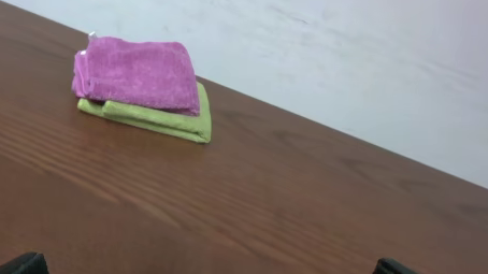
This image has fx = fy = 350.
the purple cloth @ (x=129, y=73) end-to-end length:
15.5 cm
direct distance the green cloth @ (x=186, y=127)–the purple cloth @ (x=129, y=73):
10.1 cm
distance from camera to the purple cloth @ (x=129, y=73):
44.6 cm
